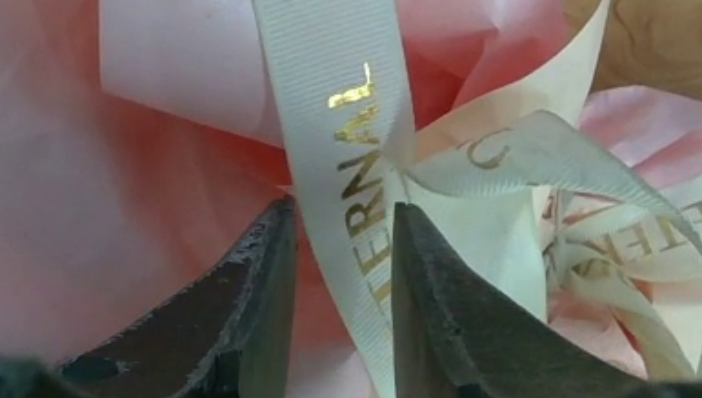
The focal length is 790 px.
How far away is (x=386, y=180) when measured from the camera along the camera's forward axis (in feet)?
0.482

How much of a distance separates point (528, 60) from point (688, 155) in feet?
0.273

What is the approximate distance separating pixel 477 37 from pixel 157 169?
69mm

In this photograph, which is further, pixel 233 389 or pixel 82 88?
pixel 82 88

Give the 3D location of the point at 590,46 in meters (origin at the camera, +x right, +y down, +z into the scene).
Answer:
(0.050, -0.032, 0.161)

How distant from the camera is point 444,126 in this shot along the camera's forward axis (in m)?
0.149

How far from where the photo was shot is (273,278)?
109 millimetres

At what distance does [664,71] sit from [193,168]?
184 millimetres

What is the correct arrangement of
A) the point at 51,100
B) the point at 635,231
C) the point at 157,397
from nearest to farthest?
1. the point at 157,397
2. the point at 51,100
3. the point at 635,231

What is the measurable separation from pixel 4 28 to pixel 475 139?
0.277 feet

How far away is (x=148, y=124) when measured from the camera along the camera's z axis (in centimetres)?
15.0

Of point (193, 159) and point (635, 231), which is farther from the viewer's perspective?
point (635, 231)

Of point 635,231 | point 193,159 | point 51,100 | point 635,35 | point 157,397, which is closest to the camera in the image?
point 157,397

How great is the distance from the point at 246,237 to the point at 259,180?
4.5 centimetres

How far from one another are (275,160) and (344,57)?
4.0 centimetres

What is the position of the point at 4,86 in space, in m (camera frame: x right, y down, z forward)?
(-0.056, -0.018, 0.125)

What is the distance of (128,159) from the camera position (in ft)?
0.478

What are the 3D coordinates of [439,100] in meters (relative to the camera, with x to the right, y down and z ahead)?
(0.019, -0.022, 0.170)

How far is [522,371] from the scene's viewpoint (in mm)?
76

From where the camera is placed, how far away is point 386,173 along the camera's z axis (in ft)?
0.480

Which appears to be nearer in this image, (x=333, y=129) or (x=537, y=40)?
(x=333, y=129)

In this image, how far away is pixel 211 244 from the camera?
0.165 m

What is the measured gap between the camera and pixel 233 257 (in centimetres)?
11.4
